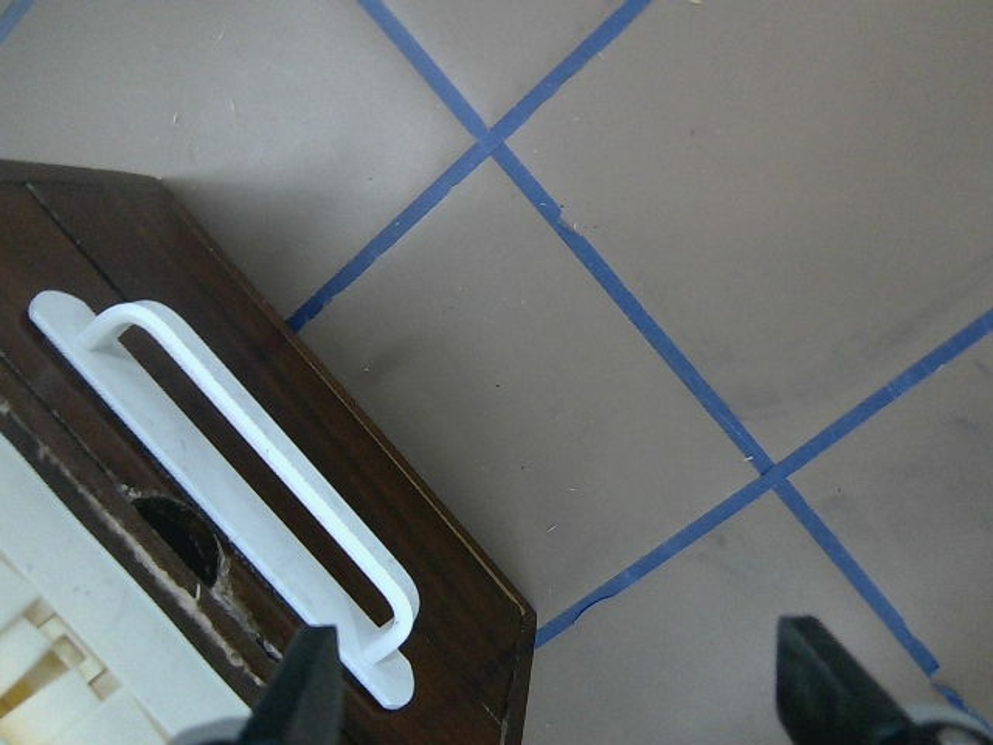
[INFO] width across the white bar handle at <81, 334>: 3.8 cm.
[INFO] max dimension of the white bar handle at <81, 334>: 16.4 cm.
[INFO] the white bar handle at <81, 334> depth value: 26.2 cm.
